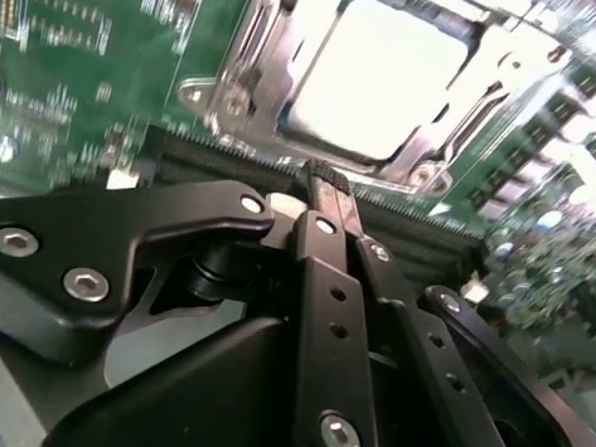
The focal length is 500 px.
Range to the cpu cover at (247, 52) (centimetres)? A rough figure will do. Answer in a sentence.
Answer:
The cpu cover at (247, 52) has a depth from the camera of 14 cm.
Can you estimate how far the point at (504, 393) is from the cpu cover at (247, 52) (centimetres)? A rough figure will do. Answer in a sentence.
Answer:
Measured in 3D, the distance from the cpu cover at (247, 52) to the point at (504, 393) is 11 cm.
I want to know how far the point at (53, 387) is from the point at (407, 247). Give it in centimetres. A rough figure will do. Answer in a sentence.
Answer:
The point at (53, 387) and the point at (407, 247) sit about 16 cm from each other.
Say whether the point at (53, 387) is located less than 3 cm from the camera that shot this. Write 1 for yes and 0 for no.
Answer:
0
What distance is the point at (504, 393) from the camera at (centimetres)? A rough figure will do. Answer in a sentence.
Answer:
The camera is separated from the point at (504, 393) by 10 cm.
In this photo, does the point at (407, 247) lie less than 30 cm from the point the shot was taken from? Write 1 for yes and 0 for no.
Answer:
1
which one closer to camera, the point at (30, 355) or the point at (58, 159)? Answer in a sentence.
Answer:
Of the point at (30, 355) and the point at (58, 159), the lower depth value goes to the point at (30, 355).
